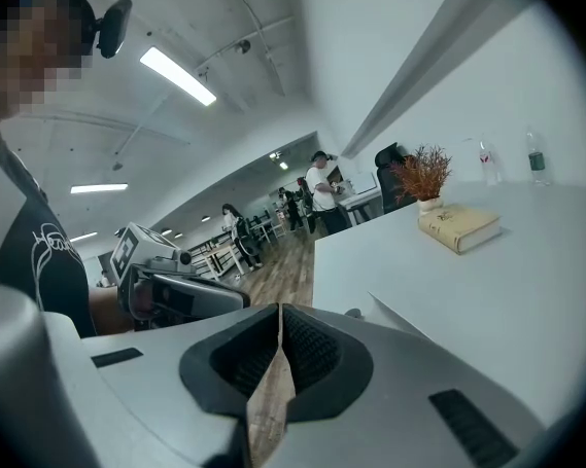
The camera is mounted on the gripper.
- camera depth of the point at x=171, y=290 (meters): 0.13
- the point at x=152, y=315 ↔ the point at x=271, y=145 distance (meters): 3.26
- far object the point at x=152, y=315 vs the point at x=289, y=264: point at x=289, y=264
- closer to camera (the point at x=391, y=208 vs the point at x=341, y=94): point at x=391, y=208
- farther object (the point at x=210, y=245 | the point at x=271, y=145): point at x=210, y=245
